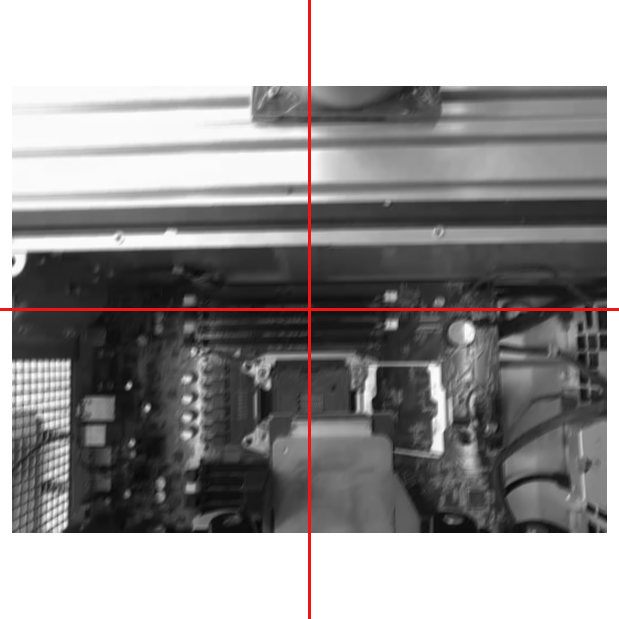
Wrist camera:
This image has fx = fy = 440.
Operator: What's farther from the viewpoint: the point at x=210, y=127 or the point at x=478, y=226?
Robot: The point at x=210, y=127.
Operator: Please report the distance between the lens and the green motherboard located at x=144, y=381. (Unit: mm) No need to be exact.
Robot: 330mm.
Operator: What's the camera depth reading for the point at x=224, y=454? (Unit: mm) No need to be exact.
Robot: 324mm.
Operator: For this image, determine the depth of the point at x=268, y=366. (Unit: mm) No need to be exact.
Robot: 325mm.
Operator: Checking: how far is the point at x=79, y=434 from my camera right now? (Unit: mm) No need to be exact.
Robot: 300mm.
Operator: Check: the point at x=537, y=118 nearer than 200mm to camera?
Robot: Nope.
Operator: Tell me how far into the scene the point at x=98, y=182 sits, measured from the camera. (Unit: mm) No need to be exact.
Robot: 371mm.
